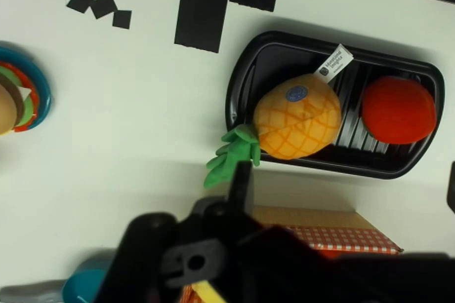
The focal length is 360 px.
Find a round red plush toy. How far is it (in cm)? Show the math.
Pixel: (398, 111)
Opposite edges: (361, 110), (436, 110)
Apparent size = 436 − 361 = 75 px
True size ≈ 7.9 cm
Distance from the camera = focal length × true size ÷ apparent size = 360 × 7.9 ÷ 75 = 37.9 cm
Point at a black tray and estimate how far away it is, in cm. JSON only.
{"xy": [386, 172], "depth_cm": 46.3}
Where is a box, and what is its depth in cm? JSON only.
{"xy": [337, 237], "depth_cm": 43.0}
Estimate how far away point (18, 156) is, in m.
0.451
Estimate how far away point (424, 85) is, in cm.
42.9
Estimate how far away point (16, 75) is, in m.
0.388
